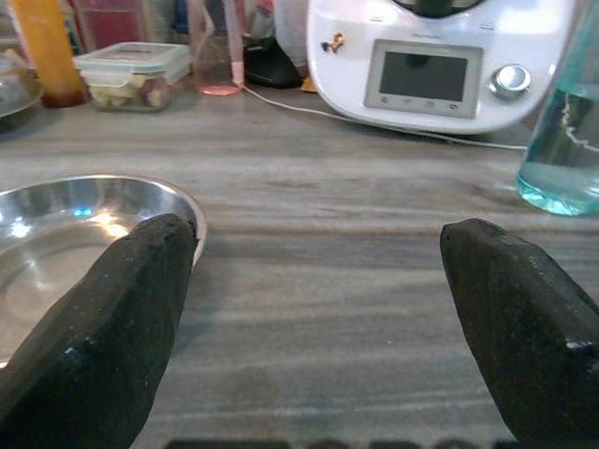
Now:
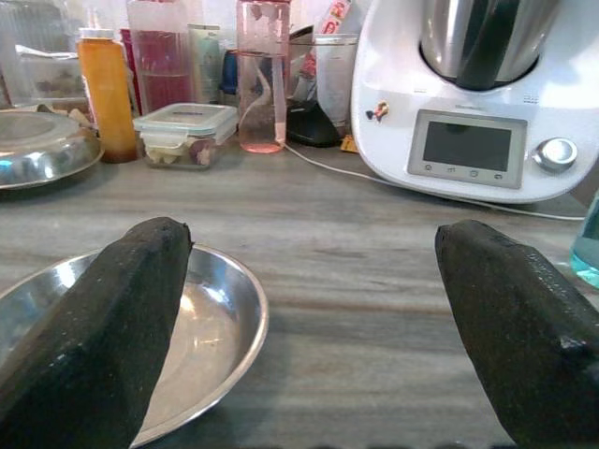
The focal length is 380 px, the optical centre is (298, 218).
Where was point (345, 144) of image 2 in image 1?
[306, 84]
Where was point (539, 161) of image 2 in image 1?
[494, 89]
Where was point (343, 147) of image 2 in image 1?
[304, 87]
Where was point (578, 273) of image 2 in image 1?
[524, 196]
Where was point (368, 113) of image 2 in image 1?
[323, 45]
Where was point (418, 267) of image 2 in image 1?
[369, 195]
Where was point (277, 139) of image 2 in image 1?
[235, 81]
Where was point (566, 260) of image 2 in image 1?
[513, 185]
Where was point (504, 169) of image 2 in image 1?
[460, 99]
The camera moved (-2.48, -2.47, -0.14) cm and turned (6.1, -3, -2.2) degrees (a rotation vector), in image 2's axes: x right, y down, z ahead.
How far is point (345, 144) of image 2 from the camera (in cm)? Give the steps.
Same point in image 1: (306, 84)
Lens distortion: small
Without the rotation = (306, 84) rotated by (-6.1, 3, 2.2) degrees = (330, 128)
Disparity in y = 128 − 144 = -16 px
Pixels from centre = 128 − 218 = -90 px
Depth = (focal length × move down − pixels from centre × move ahead) ÷ disparity = (380 × (-2.47) − (-90) × (-0.14)) ÷ (-16) = (-938.6 − 12.6) ÷ (-16) = -951.2 ÷ (-16) = 59.5 cm
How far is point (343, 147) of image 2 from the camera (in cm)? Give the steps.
Same point in image 1: (304, 87)
Lens distortion: small
Without the rotation = (304, 87) rotated by (-6.1, 3, 2.2) degrees = (328, 131)
Disparity in y = 131 − 147 = -16 px
Pixels from centre = 131 − 218 = -87 px
Depth = (focal length × move down − pixels from centre × move ahead) ÷ disparity = (380 × (-2.47) − (-87) × (-0.14)) ÷ (-16) = (-938.6 − 12.18) ÷ (-16) = -950.78 ÷ (-16) = 59.4 cm
